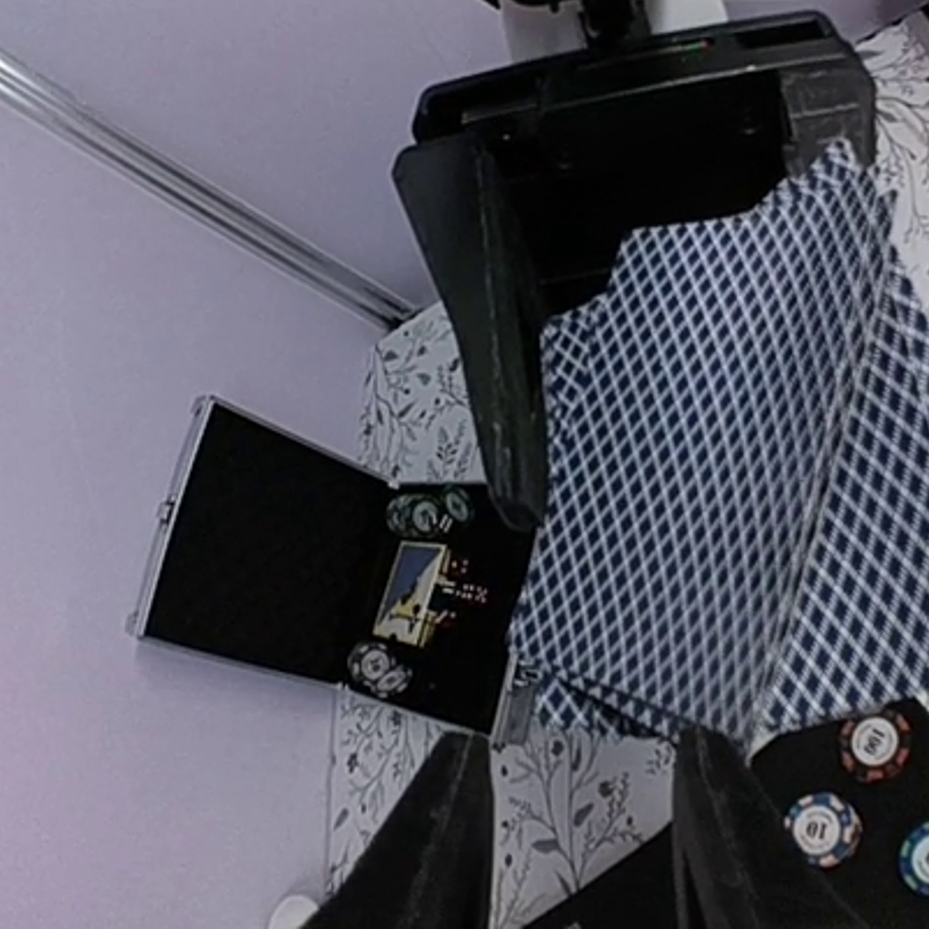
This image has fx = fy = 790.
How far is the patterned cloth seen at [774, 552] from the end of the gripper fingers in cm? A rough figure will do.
4 cm
